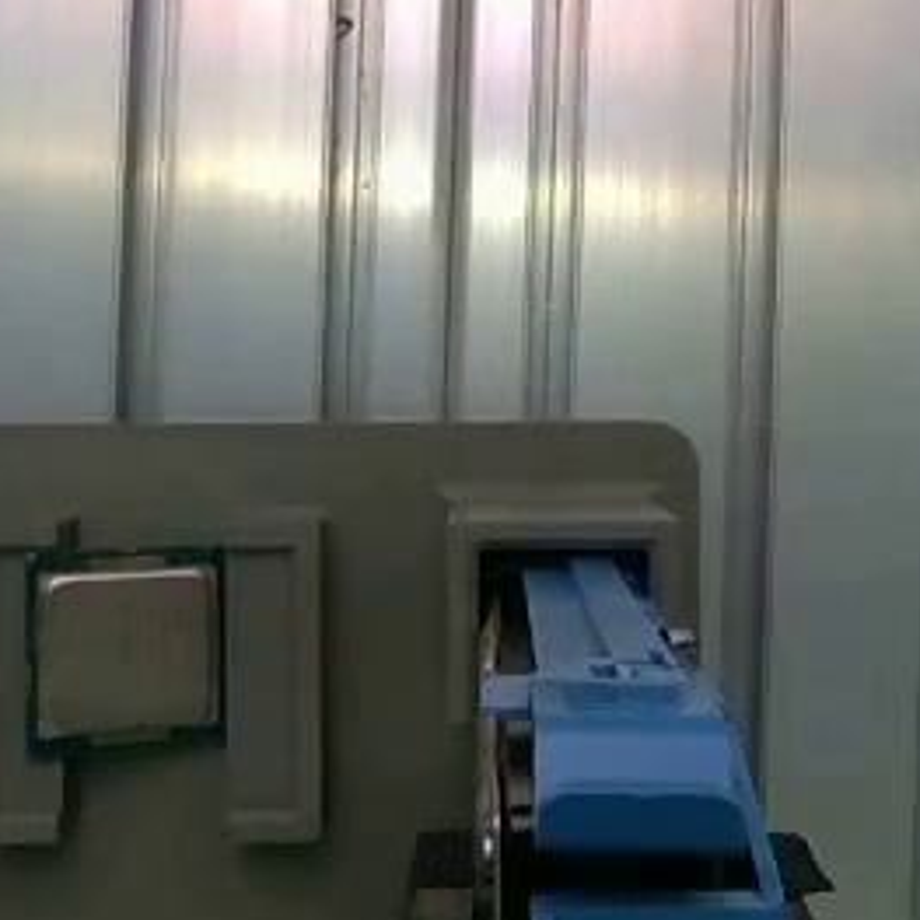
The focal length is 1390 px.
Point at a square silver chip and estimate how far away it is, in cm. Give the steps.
Position in the image: (127, 634)
Opposite edges: (36, 652), (215, 652)
Size in the image = 215 - 36 = 179 px
Actual size ≈ 3.2 cm
Distance = focal length · actual size / size in the image = 1390 · 3.2 / 179 = 24.8 cm
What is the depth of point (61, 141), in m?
0.272
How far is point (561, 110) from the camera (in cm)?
27.7
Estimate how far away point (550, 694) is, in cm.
14.3
